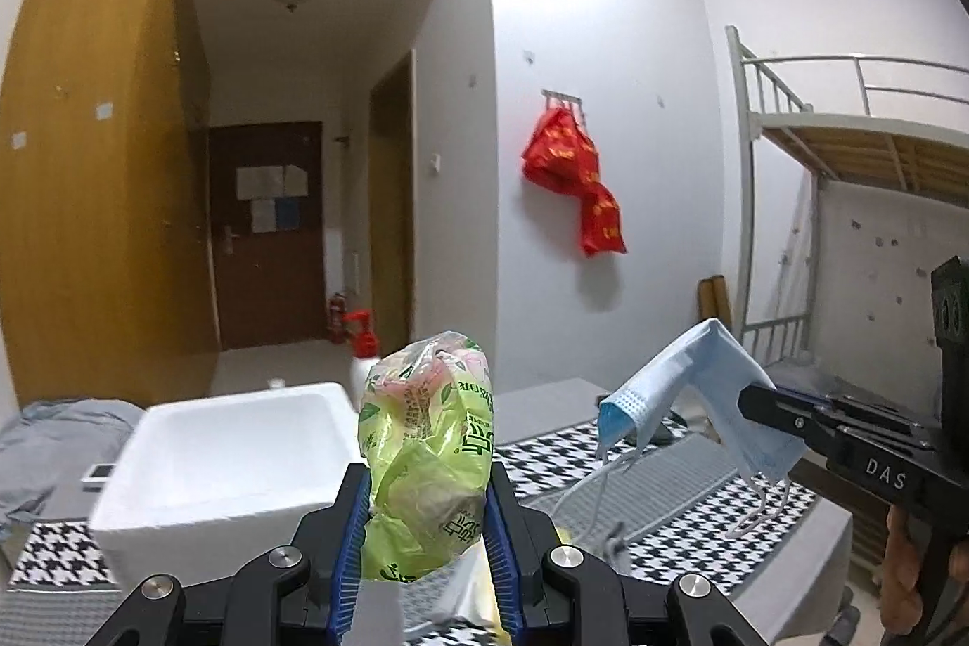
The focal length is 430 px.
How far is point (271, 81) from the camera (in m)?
3.146
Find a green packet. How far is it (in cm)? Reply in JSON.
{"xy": [426, 436], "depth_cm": 11.1}
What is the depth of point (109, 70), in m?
0.892
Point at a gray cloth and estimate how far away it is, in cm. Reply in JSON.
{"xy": [55, 439], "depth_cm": 96.9}
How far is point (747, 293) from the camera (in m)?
1.186
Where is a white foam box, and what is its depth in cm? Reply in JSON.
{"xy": [215, 481], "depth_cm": 33.4}
